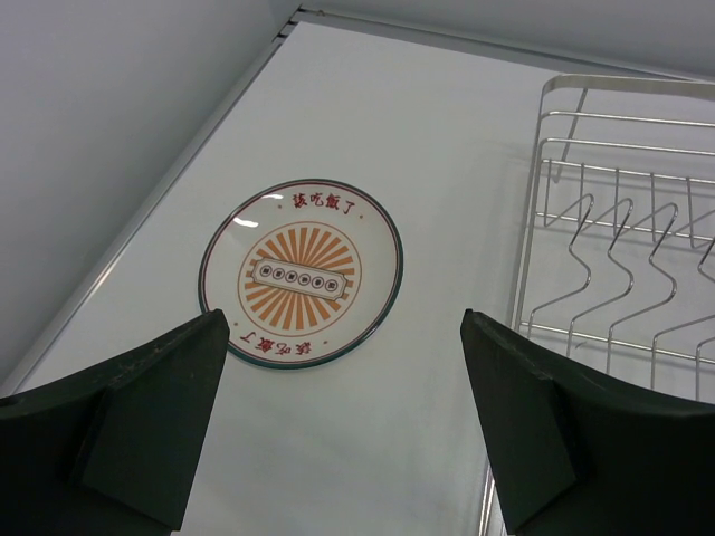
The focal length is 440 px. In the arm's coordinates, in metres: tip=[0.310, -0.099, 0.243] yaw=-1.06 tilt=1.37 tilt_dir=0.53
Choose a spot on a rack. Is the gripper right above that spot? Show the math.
Rack: pixel (616, 342)
Going straight down, the gripper lands at: (381, 428)
Offset right in the image ≈ 0.200 m
Offset up in the image ≈ 0.061 m
Image right, in the arm's axes = (cos(yaw), sin(yaw)) = (cos(-1.06), sin(-1.06)) = (0.489, -0.872)
Image up, in the arm's axes = (-sin(yaw), cos(yaw)) = (0.872, 0.489)
Move = offset right × image right + offset up × image up = 0.200 × (0.489, -0.872) + 0.061 × (0.872, 0.489) = (0.151, -0.145) m
New position = tip + move = (0.310, -0.099) + (0.151, -0.145) = (0.461, -0.244) m
Distance to move = √(0.151² + (-0.145)²) = 0.209 m
Lined up (within 0.02 m)? 0.209 ≥ 0.02, so no
